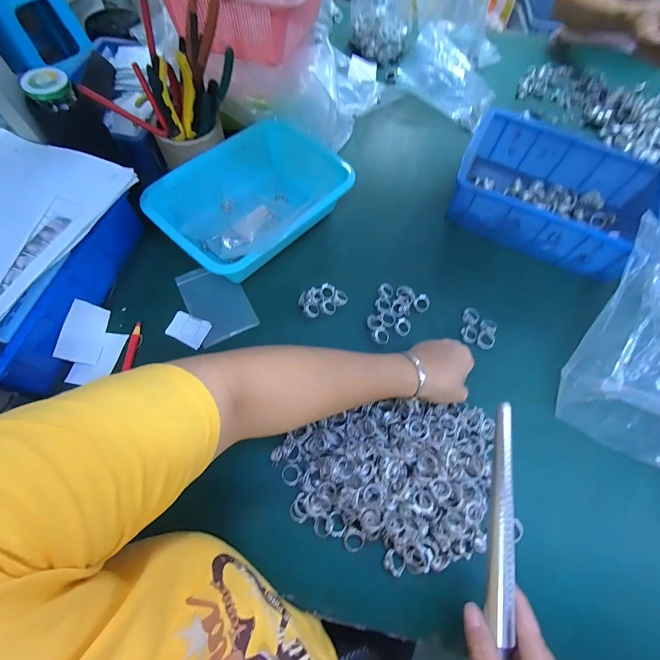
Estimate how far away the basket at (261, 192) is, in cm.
49.2
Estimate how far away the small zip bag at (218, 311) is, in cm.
45.7
